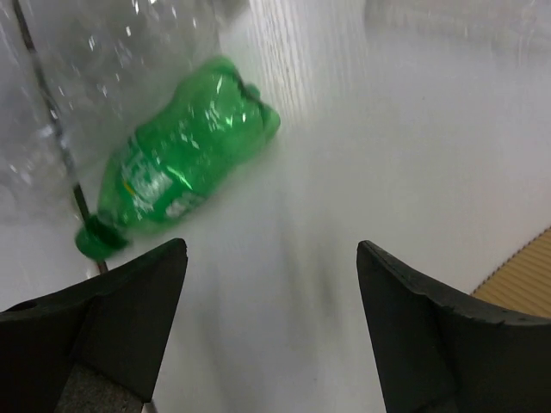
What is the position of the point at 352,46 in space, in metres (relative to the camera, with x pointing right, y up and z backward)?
(0.048, 0.110, -0.234)

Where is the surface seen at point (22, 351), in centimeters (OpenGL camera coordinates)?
(-4.5, -2.5, -5.7)

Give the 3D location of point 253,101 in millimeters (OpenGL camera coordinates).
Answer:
(-17, 59, -192)

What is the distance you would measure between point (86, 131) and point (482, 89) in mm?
287

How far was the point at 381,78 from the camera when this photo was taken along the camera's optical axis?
0.24m

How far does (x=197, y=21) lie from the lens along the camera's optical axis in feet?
0.75

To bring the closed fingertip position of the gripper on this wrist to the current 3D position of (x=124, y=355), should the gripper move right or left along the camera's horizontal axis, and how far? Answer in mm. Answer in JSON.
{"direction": "left", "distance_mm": 39}

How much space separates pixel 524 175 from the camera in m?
0.26

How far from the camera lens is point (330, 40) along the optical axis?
0.764 feet

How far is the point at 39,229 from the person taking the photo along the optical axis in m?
0.25

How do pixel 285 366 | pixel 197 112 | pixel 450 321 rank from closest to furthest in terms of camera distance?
pixel 450 321, pixel 197 112, pixel 285 366

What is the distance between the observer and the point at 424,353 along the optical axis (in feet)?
0.26

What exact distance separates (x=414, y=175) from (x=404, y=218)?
34 mm

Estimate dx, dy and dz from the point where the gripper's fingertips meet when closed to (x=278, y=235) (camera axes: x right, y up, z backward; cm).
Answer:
(0.2, -0.5, -10.9)

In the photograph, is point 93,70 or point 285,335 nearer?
point 93,70

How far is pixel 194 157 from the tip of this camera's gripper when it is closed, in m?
0.07

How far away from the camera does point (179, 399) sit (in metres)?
0.28

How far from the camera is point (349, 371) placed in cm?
28.3

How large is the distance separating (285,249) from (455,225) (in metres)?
0.13

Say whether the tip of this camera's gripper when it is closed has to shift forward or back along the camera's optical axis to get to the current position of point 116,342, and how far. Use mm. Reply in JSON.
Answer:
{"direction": "back", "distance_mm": 60}

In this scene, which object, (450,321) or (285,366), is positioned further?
(285,366)

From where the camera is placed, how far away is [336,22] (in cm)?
23.1

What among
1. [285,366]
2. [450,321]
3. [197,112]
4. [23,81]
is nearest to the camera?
[450,321]

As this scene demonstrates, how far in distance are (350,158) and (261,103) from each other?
0.09 m

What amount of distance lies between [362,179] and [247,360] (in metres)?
0.17

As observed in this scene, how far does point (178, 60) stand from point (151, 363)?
196 mm
